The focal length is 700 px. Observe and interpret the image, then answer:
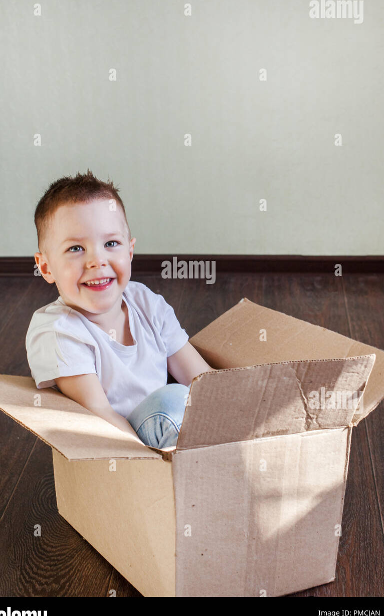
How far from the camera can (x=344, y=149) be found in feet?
7.47

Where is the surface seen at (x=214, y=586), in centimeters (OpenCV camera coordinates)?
(3, 38, 96)

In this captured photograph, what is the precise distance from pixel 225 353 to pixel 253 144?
4.03 ft

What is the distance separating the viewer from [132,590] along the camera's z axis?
3.44ft

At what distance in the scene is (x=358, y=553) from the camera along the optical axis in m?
1.13

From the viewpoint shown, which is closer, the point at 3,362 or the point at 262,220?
the point at 3,362

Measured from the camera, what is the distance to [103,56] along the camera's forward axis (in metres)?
2.21

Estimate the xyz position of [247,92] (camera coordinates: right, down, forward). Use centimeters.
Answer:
(18, -69, 223)

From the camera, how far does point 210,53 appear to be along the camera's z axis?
219 centimetres

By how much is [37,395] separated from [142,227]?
1.47m

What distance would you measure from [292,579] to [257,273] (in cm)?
148

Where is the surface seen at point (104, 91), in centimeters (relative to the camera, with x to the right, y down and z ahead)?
(-28, -70, 225)

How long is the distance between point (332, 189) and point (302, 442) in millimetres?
1545

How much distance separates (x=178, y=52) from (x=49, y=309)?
1354 millimetres

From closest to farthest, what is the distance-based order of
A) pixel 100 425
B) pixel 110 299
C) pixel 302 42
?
pixel 100 425
pixel 110 299
pixel 302 42

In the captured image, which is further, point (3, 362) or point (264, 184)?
point (264, 184)

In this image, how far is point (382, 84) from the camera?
2212 mm

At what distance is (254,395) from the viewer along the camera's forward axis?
0.82 meters

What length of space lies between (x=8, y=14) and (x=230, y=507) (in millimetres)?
1859

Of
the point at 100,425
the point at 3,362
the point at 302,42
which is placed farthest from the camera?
the point at 302,42

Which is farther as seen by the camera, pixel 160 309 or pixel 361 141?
pixel 361 141

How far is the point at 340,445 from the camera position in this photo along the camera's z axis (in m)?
0.96

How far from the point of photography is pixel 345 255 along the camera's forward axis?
2390mm
